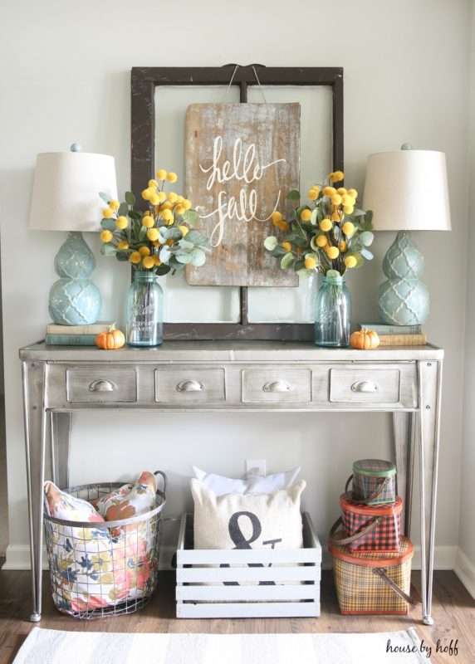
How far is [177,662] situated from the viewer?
2158 millimetres

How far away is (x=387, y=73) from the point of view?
8.70ft

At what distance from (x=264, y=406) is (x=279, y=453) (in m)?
0.50

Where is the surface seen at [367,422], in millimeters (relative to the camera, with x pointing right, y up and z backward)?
(532, -369, -2777)

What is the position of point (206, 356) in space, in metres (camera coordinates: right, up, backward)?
(-0.11, -0.08, -2.33)

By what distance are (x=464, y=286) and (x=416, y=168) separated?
564 mm

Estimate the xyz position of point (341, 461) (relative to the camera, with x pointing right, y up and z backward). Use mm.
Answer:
(428, -531, -2791)

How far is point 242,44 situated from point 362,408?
147 centimetres

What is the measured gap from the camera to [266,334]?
2686 millimetres

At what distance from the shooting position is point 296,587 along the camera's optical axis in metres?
2.41

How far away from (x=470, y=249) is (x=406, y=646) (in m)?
1.48

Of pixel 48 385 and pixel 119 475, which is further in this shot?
pixel 119 475

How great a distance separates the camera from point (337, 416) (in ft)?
9.11

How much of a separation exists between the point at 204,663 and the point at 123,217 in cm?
150

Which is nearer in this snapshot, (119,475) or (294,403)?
(294,403)

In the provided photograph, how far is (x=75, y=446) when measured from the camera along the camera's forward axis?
278 centimetres

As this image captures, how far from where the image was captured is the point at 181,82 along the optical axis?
2.63 metres

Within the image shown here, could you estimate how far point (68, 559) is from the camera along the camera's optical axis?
2396 millimetres

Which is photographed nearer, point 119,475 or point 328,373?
point 328,373

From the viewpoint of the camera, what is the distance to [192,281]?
2676mm

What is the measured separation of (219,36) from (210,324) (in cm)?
112
